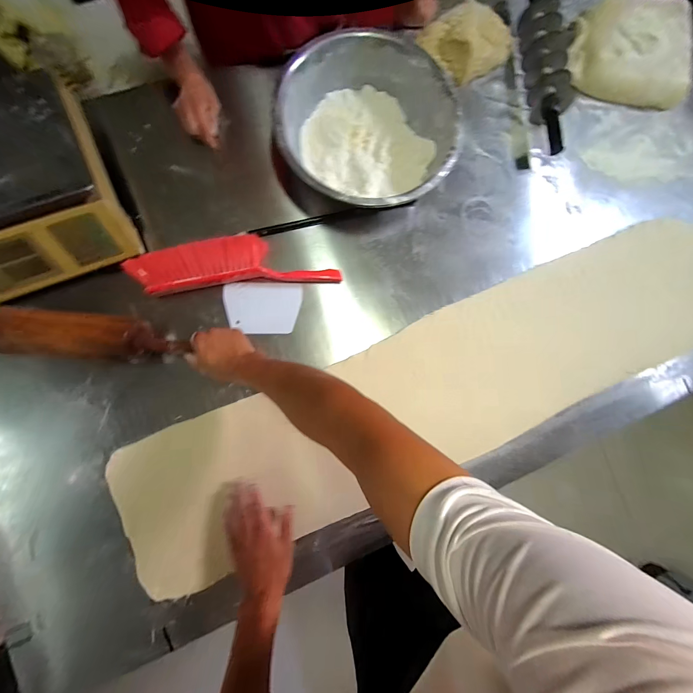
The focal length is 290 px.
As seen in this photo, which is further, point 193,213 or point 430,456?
point 193,213

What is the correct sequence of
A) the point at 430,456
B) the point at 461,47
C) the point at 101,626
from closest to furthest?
the point at 430,456 → the point at 461,47 → the point at 101,626

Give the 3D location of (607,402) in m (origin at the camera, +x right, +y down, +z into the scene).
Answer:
(0.567, 0.122, 0.638)

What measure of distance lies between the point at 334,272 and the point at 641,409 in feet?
2.449

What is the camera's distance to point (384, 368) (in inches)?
23.34

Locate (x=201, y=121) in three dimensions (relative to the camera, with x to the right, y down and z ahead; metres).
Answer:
(-0.291, -0.452, 0.589)

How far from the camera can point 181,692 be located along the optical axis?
152.3 cm

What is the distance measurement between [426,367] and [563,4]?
1015 mm

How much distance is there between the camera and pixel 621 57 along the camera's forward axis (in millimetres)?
692

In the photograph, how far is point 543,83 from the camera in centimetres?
66.8

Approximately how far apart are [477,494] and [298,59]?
0.733 metres

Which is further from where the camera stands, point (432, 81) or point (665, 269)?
point (665, 269)

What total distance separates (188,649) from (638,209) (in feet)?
8.790

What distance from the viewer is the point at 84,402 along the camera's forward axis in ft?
1.771

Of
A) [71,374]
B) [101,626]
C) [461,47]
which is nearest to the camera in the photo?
[71,374]

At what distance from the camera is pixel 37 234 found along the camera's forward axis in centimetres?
48.7

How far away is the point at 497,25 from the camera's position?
688 millimetres

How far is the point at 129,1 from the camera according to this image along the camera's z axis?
1.672 ft

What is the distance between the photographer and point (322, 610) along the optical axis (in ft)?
4.496

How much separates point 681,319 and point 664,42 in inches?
25.70

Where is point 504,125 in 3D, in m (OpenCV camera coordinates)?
(0.375, -0.525, 0.697)

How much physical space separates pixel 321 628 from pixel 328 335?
4.936 feet
